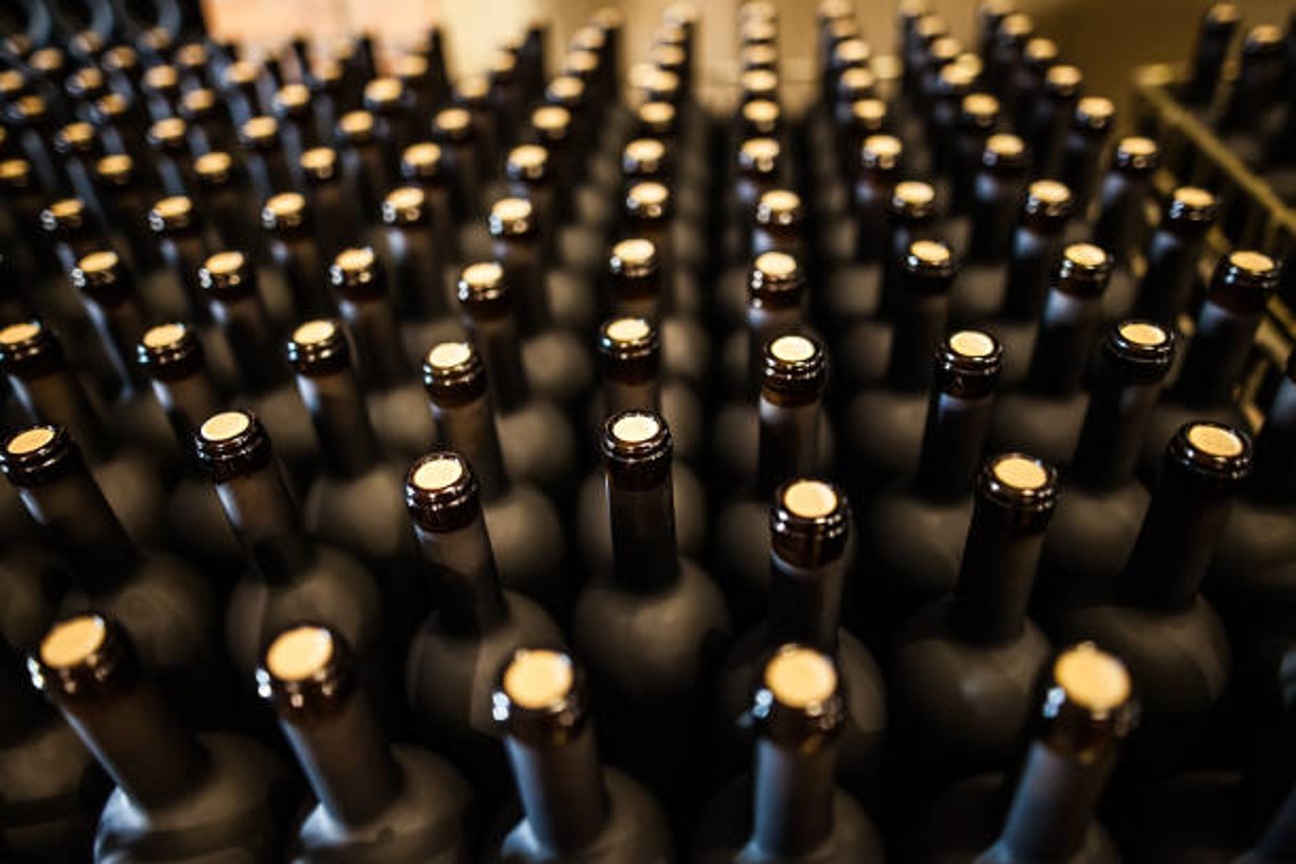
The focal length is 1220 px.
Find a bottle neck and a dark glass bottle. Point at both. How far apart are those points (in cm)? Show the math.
Bottle neck: pixel (346, 759), depth ~ 43.8 cm
Dark glass bottle: pixel (649, 610), depth ~ 56.3 cm
Offset in the image plane ~ 11.4 cm
Depth offset = 56.3 - 43.8 = 12.5 cm
Distance = sqrt(offset in the image plane**2 + depth offset**2) = sqrt(11.4**2 + 12.5**2) = 16.9 cm
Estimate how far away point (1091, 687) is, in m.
0.39
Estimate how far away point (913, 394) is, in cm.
65.1
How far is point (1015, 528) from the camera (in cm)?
46.4
